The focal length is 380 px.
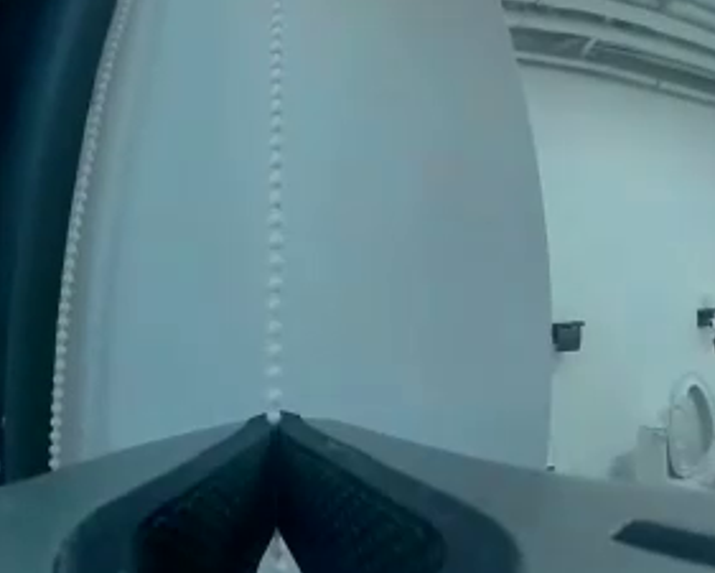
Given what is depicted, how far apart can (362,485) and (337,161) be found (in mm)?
132

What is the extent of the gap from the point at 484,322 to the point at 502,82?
0.12 m

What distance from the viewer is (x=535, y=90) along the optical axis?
1.87 meters

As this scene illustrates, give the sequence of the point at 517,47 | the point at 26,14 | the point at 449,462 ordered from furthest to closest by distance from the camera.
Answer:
1. the point at 517,47
2. the point at 26,14
3. the point at 449,462

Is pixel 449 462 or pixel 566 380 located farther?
pixel 566 380

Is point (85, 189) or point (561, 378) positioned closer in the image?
point (85, 189)

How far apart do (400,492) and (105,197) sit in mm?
170

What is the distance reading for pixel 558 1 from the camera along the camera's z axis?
4.669ft

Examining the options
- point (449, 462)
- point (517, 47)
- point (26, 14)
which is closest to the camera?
point (449, 462)

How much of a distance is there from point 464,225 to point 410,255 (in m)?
0.03

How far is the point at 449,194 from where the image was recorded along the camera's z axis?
0.571ft

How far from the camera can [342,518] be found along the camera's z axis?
3.40 inches

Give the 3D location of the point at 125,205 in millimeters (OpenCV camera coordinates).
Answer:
(-106, -37, 153)

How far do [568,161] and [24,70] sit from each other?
220.2 cm

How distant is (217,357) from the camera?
0.15 m

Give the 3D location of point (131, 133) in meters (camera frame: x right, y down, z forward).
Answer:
(-0.109, -0.075, 0.156)

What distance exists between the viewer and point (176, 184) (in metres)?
0.16

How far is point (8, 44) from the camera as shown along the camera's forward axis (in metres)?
0.11

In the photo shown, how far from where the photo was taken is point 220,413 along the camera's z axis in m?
0.15

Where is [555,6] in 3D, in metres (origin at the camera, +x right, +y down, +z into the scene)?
(0.972, -1.217, 1.457)

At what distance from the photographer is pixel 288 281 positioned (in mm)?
160

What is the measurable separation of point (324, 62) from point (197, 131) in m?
0.07

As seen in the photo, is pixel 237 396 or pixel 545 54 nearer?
pixel 237 396
